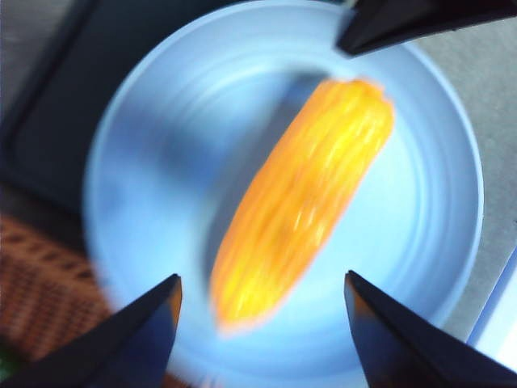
1. I need to point straight at the blurred blue plate at (x=161, y=161). How much left/right, how much up/down (mm)? No need to be exact. Answer in JSON. Use signs: + is left and down.
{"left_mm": 65, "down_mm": -10}
2. If we only count the gripper's forward direction, how far is the blurred blue plate at (x=161, y=161) from the fingertips (mm)? No need to be exact. Answer in JSON.
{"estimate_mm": 116}
3. Tell me whether the cob at (x=304, y=202) is left or right of the end effector. Answer in JSON.
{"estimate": "right"}
